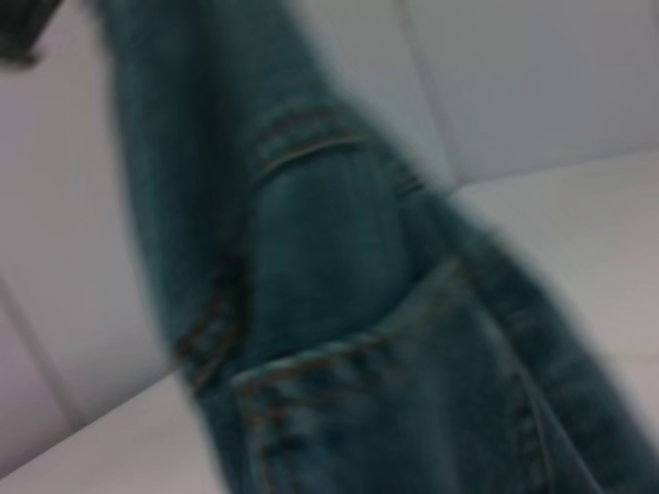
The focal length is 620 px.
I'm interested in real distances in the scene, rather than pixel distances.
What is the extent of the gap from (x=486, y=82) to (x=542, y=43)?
0.309 ft

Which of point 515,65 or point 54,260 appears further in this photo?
point 515,65

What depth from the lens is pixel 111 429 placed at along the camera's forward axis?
2.131ft

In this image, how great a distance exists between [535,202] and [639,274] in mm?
312

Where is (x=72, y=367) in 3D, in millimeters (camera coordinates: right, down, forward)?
(-273, 124, 651)

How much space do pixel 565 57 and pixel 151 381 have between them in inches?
26.26

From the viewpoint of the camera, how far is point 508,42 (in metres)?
0.870

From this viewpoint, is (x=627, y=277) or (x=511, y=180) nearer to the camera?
(x=627, y=277)

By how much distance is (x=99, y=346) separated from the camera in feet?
2.192

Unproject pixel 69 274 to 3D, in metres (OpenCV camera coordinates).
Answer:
(-0.275, 0.027, 0.647)

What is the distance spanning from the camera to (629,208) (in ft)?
2.227

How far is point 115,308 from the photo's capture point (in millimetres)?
678

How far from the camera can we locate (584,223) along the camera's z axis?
0.682 m

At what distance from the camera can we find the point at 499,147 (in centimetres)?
94.1

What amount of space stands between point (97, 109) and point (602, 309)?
529mm

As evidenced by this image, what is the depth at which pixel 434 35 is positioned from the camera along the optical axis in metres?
0.917

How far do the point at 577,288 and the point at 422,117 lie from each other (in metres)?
0.486

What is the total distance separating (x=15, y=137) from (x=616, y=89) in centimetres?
71.6

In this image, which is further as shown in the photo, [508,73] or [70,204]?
[508,73]

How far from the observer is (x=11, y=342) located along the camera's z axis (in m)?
0.613

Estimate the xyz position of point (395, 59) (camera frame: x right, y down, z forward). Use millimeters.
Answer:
(88, -280, 926)
